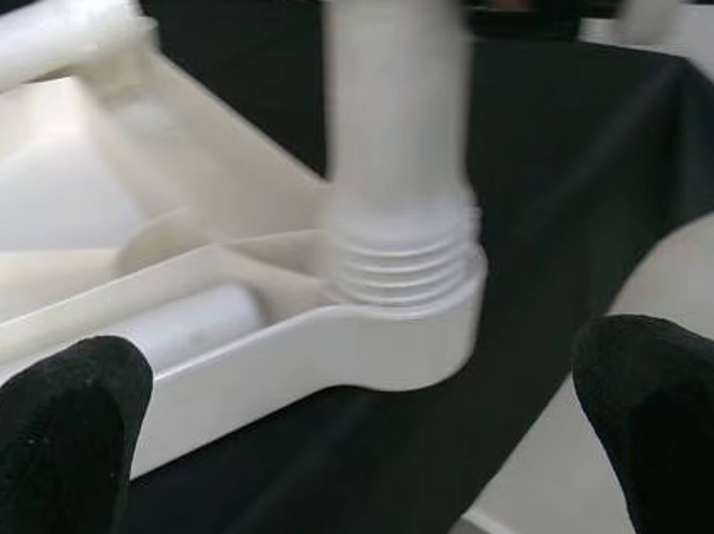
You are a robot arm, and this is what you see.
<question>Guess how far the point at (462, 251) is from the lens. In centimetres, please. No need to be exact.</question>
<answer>approx. 23 cm</answer>
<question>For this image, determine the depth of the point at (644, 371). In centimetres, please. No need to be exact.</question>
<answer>approx. 9 cm</answer>
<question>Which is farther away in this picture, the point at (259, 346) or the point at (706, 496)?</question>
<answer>the point at (259, 346)</answer>
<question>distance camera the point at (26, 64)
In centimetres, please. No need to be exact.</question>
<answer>approx. 35 cm</answer>
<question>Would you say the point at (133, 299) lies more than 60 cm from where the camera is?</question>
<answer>no</answer>
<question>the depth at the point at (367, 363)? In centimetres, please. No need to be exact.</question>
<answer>approx. 24 cm</answer>
